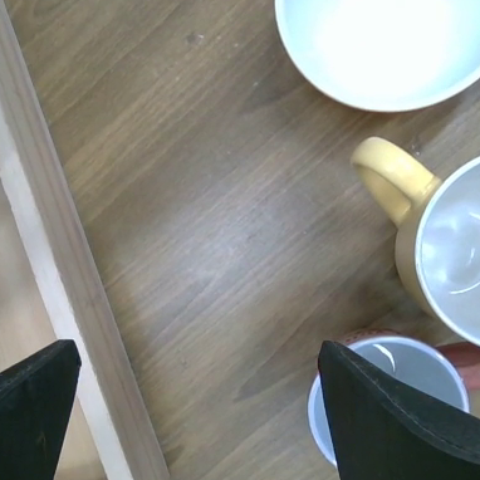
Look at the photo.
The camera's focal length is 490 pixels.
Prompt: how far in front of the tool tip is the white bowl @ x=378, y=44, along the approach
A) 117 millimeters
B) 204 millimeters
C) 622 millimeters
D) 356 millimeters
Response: B

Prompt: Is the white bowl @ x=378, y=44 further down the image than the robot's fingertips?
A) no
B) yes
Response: A

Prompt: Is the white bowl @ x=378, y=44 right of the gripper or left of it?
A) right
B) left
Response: A

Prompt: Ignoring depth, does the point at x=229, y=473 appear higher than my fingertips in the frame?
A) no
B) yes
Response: A

